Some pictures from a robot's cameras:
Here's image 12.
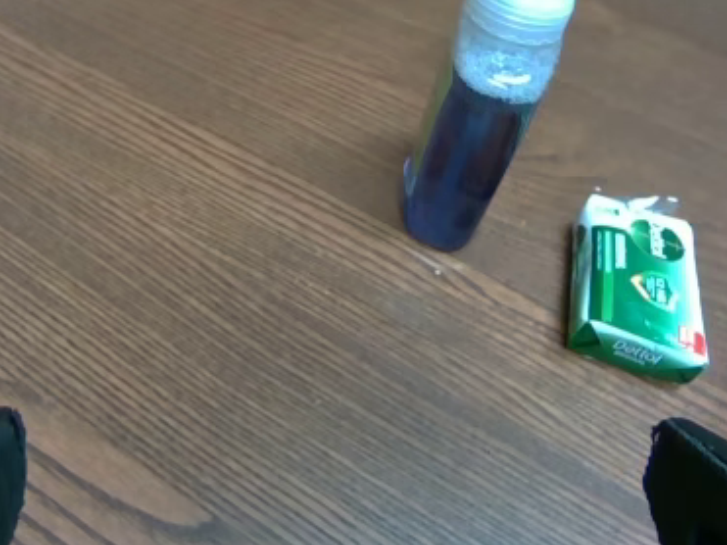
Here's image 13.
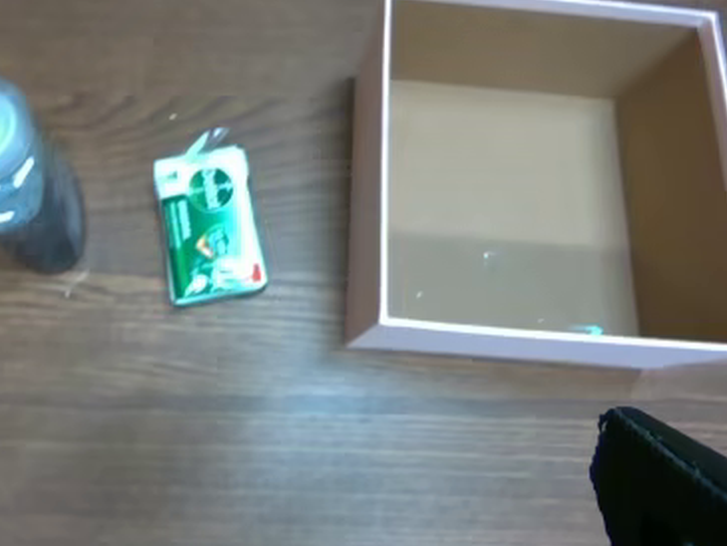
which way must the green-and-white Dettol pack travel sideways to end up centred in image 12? left
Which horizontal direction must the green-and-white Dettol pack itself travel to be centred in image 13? right
